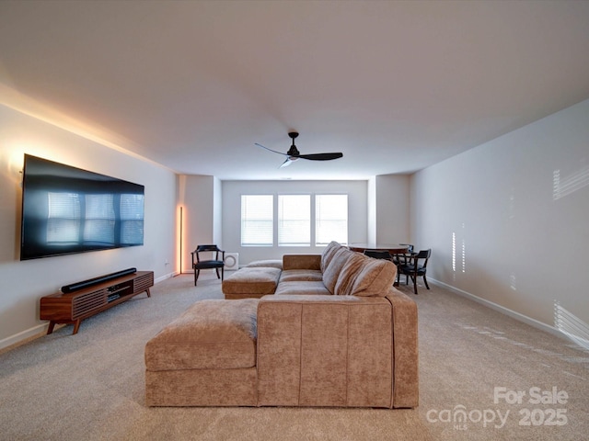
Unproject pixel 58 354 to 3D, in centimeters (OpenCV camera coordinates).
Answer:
(-224, 127, 255)

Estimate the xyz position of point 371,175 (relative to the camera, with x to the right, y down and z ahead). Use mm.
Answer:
(1992, -1157, 6977)

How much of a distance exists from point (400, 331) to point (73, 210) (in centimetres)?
389

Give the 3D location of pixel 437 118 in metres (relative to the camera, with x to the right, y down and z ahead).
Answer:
(1.67, -1.20, 3.13)

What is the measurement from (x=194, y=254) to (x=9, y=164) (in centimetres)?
398

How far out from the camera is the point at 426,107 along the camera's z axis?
2838 mm

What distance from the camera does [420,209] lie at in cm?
630

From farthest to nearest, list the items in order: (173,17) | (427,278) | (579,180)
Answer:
(427,278) → (579,180) → (173,17)

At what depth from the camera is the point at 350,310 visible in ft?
5.78

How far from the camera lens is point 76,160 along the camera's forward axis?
3.60 m

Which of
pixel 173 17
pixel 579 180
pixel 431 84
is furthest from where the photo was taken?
pixel 579 180

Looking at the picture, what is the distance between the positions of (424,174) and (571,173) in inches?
127

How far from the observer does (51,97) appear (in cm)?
260

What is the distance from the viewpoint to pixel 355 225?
7.68 m

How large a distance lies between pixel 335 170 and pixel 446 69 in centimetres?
402

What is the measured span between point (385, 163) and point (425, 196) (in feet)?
4.30

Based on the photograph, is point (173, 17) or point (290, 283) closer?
point (173, 17)

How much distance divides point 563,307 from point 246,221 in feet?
21.3

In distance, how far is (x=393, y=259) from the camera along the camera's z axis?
5430 millimetres

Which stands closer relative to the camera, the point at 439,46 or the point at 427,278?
the point at 439,46

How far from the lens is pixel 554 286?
3033mm

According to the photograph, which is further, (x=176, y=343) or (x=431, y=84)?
(x=431, y=84)

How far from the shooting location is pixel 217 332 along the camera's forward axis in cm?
181
